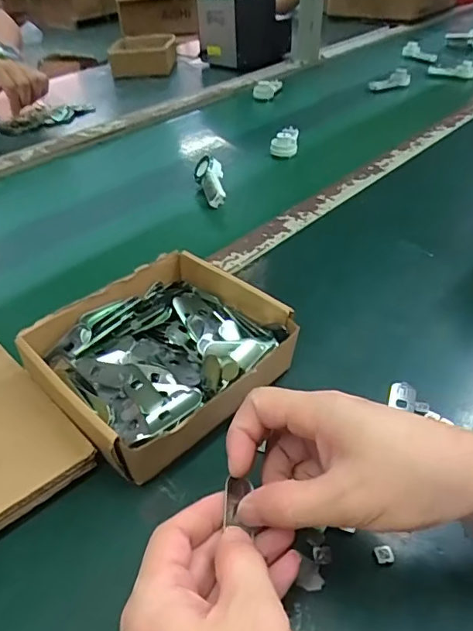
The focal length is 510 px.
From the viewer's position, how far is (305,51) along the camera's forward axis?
3.608 ft

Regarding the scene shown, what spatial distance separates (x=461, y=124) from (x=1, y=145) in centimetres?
72.9

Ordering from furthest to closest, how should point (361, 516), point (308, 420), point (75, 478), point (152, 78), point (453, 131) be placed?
point (152, 78), point (453, 131), point (75, 478), point (308, 420), point (361, 516)

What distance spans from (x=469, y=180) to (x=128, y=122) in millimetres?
570

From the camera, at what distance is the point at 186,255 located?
44.6cm

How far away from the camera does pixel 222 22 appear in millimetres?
1043

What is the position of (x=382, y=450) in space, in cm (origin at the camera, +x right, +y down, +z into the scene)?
(6.7, 6.3, 23.3)

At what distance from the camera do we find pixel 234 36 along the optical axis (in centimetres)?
106.9

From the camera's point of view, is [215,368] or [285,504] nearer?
[285,504]

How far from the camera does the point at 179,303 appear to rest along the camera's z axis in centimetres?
42.6

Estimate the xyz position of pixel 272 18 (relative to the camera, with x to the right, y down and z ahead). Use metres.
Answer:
(0.070, -0.590, 1.040)

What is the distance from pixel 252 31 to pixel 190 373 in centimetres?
94.9

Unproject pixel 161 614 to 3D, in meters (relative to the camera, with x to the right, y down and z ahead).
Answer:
(-0.028, 0.113, 0.186)

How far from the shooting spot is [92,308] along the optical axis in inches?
15.92

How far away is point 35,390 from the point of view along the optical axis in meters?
0.37

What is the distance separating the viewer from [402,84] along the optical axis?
1038 millimetres

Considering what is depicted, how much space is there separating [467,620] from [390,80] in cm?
101.6

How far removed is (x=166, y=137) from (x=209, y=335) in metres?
0.55

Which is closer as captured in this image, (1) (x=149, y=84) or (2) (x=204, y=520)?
(2) (x=204, y=520)

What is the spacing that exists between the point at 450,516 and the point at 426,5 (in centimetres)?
169.2

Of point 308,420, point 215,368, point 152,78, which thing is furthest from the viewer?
point 152,78

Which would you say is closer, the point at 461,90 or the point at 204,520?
the point at 204,520

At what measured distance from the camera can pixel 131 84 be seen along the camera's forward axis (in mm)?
1042
